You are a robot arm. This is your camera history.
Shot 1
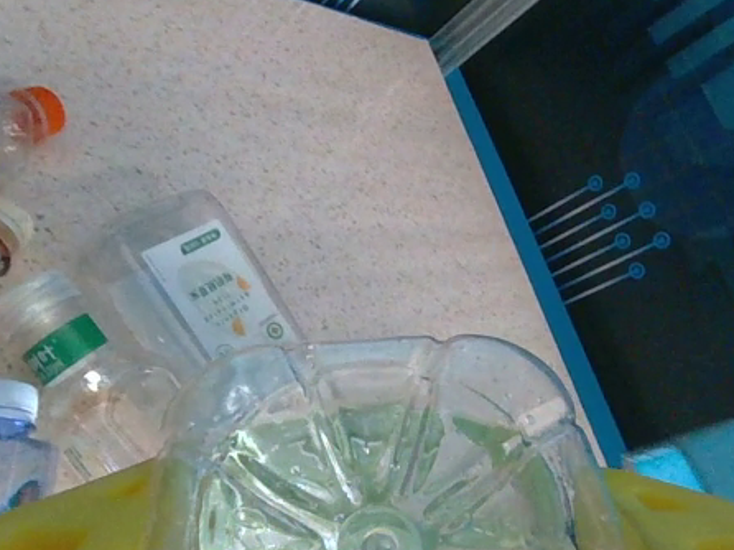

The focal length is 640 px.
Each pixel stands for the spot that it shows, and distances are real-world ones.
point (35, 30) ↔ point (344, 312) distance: 293 millimetres
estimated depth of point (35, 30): 431 millimetres
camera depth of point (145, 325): 357 millimetres
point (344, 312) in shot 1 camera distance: 508 millimetres
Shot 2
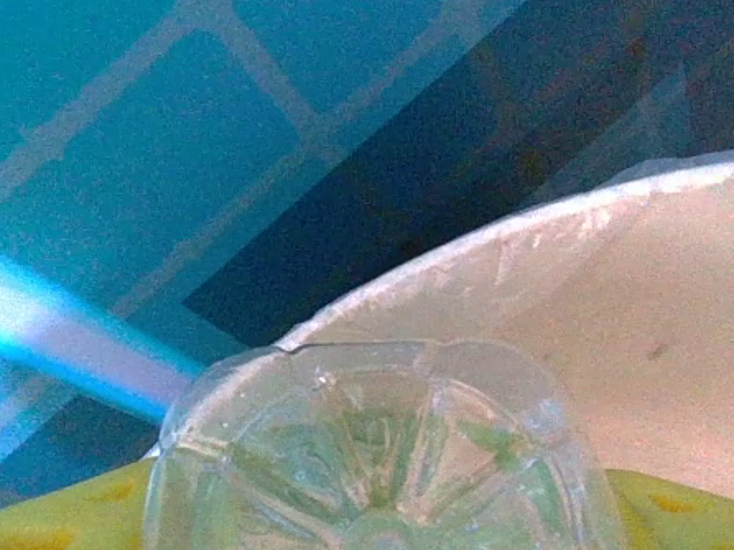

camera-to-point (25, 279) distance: 116 millimetres
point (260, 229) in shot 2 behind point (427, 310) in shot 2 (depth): 22 millimetres
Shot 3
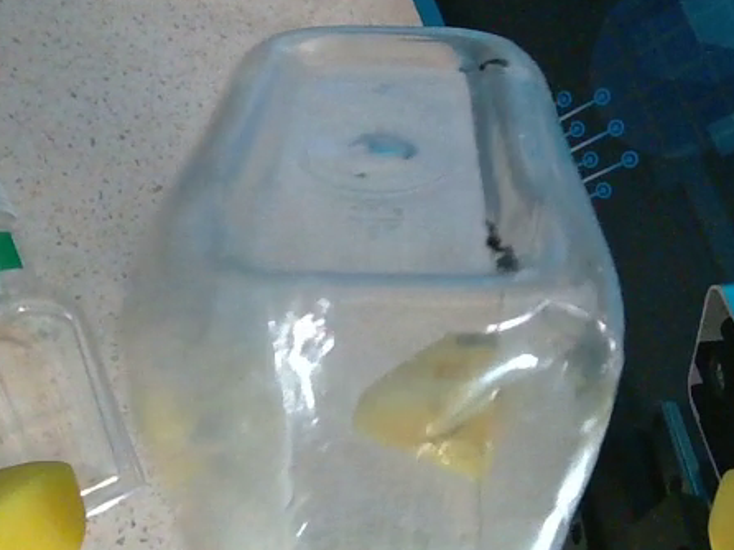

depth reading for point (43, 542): 87 millimetres
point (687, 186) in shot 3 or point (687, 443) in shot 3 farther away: point (687, 186) in shot 3
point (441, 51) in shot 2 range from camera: 130 millimetres
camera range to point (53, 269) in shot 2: 118 millimetres
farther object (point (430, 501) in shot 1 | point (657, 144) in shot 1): point (657, 144) in shot 1
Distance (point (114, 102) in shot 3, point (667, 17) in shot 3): 515 millimetres
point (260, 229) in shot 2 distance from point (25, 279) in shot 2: 45 millimetres
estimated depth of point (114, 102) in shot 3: 412 millimetres
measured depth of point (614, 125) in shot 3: 660 millimetres
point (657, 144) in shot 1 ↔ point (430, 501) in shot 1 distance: 678 millimetres
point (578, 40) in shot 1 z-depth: 717 millimetres
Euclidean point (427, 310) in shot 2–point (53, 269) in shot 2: 68 millimetres
